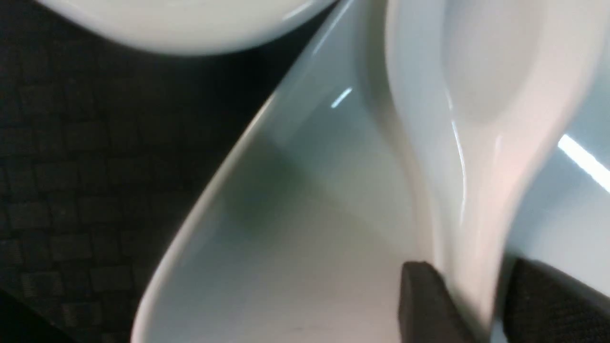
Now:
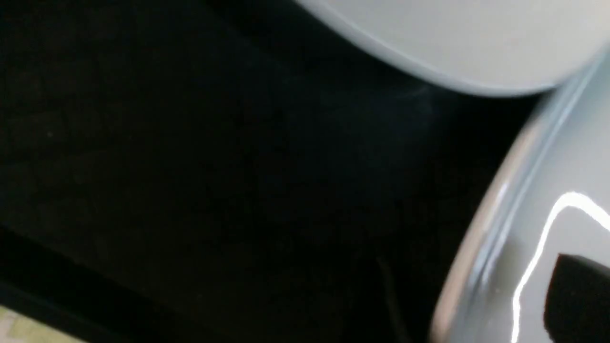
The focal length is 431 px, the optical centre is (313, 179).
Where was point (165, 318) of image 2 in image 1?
out of view
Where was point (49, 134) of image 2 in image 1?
out of view
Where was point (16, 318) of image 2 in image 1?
out of view
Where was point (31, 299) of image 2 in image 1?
out of view
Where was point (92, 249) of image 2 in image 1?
out of view
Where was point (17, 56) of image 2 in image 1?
out of view
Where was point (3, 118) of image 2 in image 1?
out of view
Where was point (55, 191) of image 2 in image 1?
out of view
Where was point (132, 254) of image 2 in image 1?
out of view
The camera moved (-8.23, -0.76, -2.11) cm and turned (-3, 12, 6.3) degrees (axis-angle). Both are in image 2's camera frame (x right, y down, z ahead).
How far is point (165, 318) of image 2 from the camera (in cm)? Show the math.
In image 1: out of view, so can't triangulate
Depth ≈ 13.1 cm
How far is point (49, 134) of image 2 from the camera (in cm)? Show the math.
In image 1: out of view, so can't triangulate
Depth ≈ 11.4 cm
